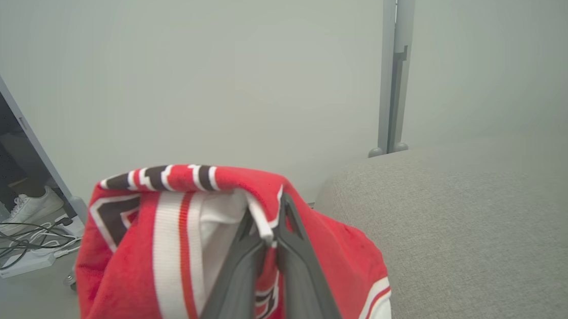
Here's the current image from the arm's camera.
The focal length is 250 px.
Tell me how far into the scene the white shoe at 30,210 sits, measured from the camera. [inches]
43.1 in
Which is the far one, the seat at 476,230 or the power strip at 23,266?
The power strip
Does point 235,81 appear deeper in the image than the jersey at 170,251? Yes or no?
Yes
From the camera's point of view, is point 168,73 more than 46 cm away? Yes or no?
Yes
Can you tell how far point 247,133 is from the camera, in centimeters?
71.5 cm
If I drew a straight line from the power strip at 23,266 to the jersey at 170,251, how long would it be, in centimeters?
121.7 cm
